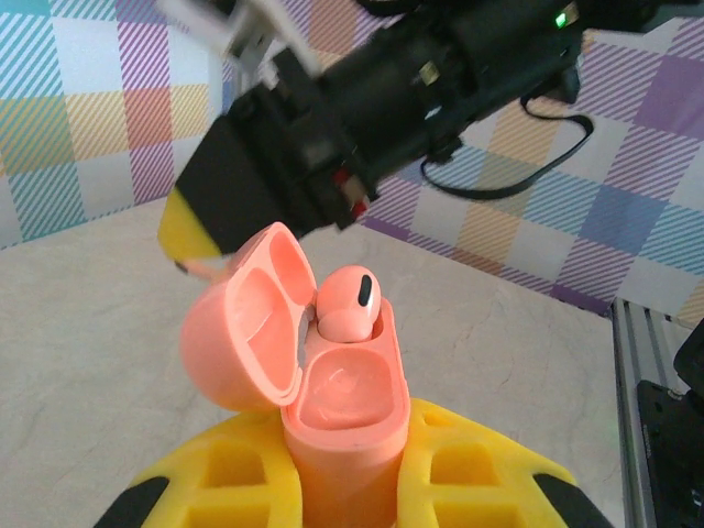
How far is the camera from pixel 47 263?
20.20 inches

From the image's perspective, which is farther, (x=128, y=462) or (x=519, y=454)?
(x=128, y=462)

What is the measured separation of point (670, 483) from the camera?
37.8cm

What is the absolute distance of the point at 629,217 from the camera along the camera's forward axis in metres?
0.635

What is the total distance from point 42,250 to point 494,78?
22.44 inches

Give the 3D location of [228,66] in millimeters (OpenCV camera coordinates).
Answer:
(-217, -368, 794)

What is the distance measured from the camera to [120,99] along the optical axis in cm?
61.8

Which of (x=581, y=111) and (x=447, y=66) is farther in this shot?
(x=581, y=111)

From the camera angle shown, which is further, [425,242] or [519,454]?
[425,242]

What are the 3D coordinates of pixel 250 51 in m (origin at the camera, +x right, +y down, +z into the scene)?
(-0.042, -0.095, 0.190)

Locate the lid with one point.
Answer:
(248,330)

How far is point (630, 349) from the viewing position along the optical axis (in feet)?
1.844

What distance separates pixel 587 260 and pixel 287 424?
0.732 m

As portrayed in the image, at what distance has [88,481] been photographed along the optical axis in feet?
1.001

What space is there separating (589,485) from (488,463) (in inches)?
15.55

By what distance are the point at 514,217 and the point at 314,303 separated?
0.676 meters

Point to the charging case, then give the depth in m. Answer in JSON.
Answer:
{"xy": [342, 440], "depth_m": 0.062}

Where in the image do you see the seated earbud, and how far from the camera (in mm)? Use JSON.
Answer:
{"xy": [350, 305], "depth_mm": 93}

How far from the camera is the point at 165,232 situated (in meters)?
0.196

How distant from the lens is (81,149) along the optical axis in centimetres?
59.1
